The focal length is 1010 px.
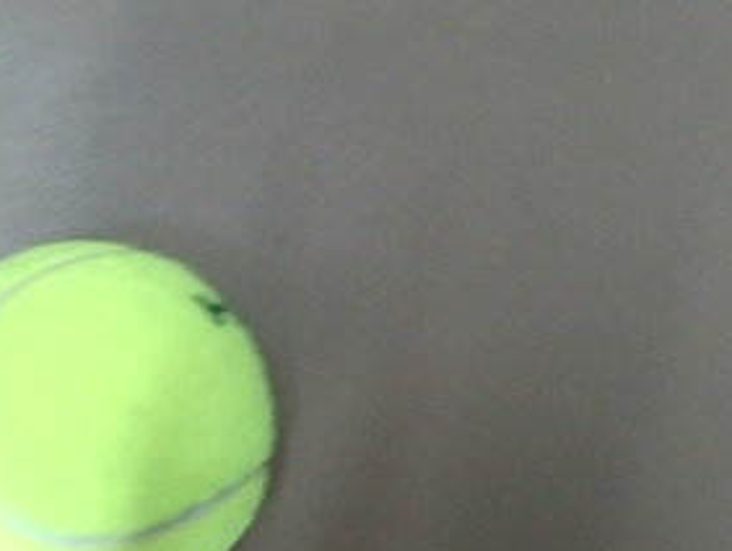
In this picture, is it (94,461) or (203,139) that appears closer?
(94,461)

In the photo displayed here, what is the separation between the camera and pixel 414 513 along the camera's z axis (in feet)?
0.70

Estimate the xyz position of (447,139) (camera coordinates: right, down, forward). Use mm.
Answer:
(16, -27, 218)

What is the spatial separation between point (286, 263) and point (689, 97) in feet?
0.29

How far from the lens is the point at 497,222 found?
0.719ft

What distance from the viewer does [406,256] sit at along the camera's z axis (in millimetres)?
215

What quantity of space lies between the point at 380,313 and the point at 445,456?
3.3 centimetres

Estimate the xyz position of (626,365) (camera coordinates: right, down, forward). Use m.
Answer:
(0.054, 0.020, 0.223)

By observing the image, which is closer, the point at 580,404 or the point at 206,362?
the point at 206,362

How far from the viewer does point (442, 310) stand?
216 millimetres

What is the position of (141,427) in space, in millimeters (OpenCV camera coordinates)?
(-35, 24, 153)

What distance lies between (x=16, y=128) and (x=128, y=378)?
0.243 feet

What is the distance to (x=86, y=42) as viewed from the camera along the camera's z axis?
204 millimetres

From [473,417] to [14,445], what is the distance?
0.10 meters

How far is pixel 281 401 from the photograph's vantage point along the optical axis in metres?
0.21

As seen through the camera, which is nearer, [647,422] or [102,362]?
[102,362]

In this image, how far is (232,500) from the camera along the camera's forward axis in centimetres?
16.2

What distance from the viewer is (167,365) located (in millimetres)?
156

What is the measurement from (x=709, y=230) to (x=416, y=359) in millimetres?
67

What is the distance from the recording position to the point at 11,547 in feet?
0.49

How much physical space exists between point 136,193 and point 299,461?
0.07m
